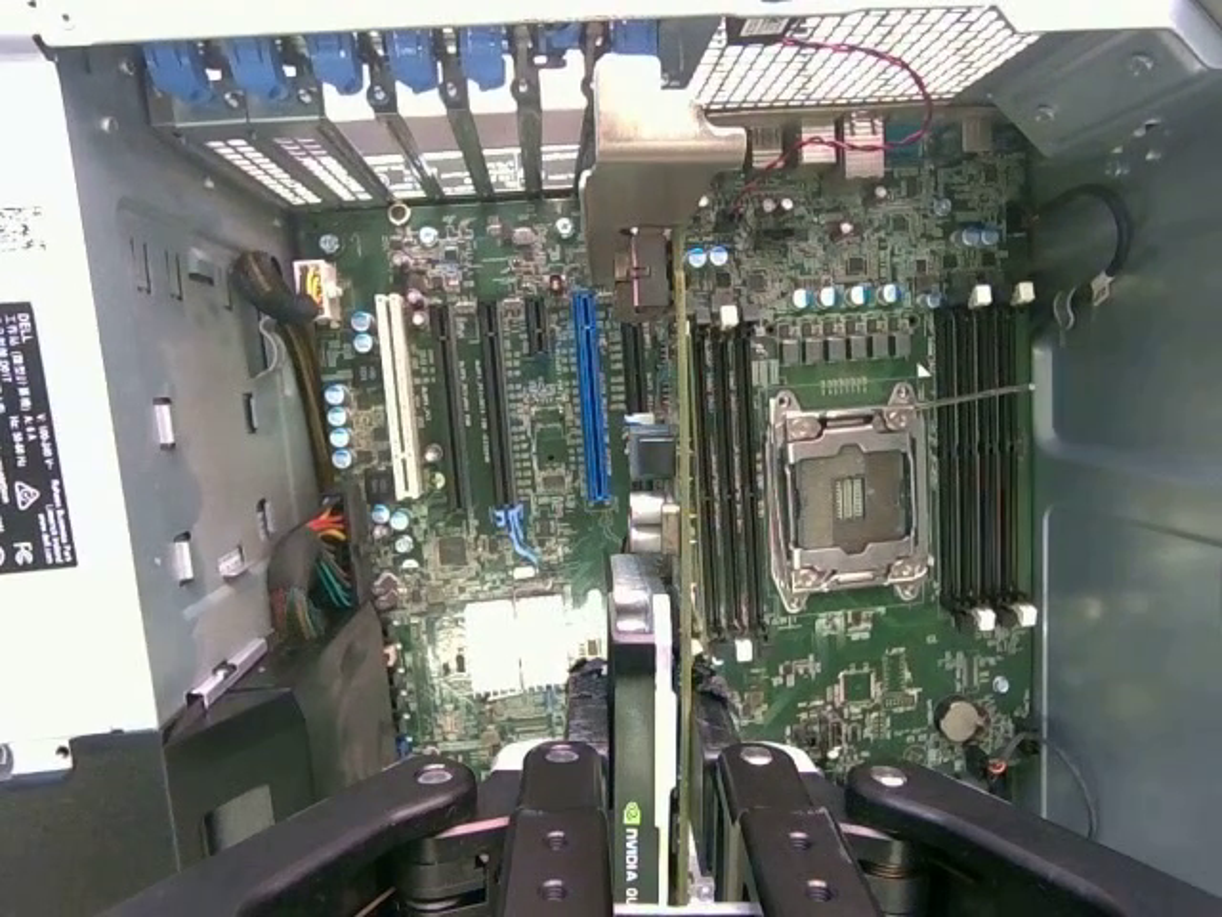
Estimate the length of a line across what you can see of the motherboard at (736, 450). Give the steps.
True size: about 31.6 cm
Edge pixels: (332, 457), (1027, 445)
Apparent size = sqrt((1027 - 332)^2 + (457 - 445)^2) = 695 px
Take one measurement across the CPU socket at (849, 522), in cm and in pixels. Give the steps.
True size: about 8.2 cm
Edge pixels: (844, 412), (852, 587)
Apparent size = sqrt((852 - 844)^2 + (587 - 412)^2) = 175 px
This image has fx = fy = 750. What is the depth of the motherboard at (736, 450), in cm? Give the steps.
Distance from the camera = focal length * true size / apparent size = 750 * 31.6 / 695 = 34.1 cm
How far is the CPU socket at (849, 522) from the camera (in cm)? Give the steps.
Distance from the camera = focal length * true size / apparent size = 750 * 8.2 / 175 = 35.1 cm
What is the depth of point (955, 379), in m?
0.344
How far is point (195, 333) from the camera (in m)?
0.230
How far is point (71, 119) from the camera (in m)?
0.177
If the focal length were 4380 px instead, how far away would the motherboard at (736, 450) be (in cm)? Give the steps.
Distance from the camera = focal length * true size / apparent size = 4380 * 31.6 / 695 = 199.1 cm
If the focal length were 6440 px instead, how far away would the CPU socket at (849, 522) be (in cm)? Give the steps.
Distance from the camera = focal length * true size / apparent size = 6440 * 8.2 / 175 = 301.8 cm
